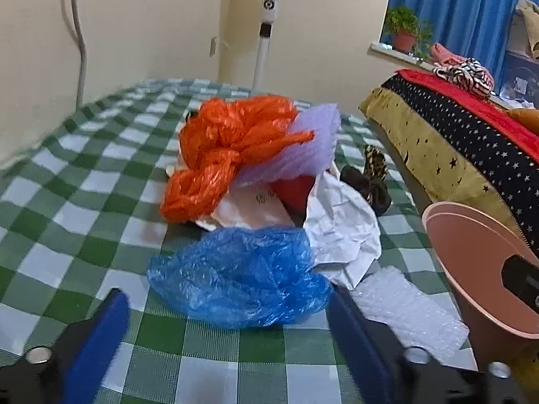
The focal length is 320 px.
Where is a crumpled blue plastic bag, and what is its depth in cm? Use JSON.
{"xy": [240, 277], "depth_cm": 19.7}
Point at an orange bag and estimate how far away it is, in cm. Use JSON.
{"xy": [225, 151], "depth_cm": 25.2}
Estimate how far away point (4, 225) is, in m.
0.199
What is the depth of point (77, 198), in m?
0.257
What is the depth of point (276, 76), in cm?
150.6
